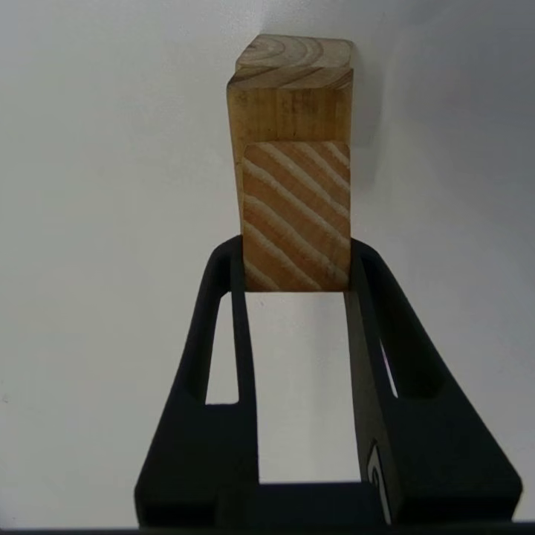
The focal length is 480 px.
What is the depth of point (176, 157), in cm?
17.7
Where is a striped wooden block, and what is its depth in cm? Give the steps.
Location: (296, 172)
Endpoints: (295, 141), (295, 290)
Size in pixels = 290 - 141 = 149 px
True size ~ 3.3 cm
Distance from the camera = focal length * true size / size in pixels = 480 * 3.3 / 149 = 10.6 cm
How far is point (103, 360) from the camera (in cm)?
27.9
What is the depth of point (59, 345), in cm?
28.1
